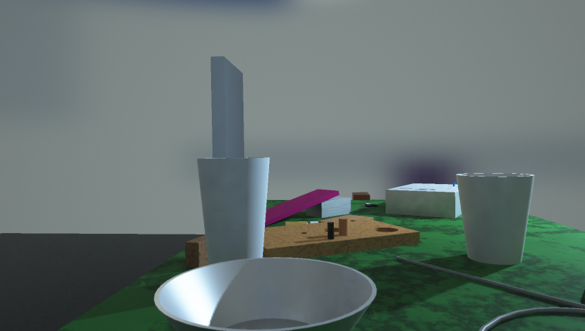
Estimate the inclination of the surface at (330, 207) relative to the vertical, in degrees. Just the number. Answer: 0
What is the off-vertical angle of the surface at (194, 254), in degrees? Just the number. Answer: 0
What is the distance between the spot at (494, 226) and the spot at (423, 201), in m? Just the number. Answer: 0.328
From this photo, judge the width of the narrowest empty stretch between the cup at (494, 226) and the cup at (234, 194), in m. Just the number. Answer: 0.211
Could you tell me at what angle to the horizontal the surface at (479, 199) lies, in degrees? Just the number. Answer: 83
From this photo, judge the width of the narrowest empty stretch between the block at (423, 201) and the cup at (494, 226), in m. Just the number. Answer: 0.242
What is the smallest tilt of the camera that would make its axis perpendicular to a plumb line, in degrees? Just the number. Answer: 1
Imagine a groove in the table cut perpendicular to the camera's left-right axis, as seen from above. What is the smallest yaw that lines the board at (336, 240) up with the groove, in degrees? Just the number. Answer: 67
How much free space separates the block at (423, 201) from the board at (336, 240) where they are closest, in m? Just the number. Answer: 0.164
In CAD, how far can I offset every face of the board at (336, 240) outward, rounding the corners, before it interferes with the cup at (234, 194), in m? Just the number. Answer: 0.042
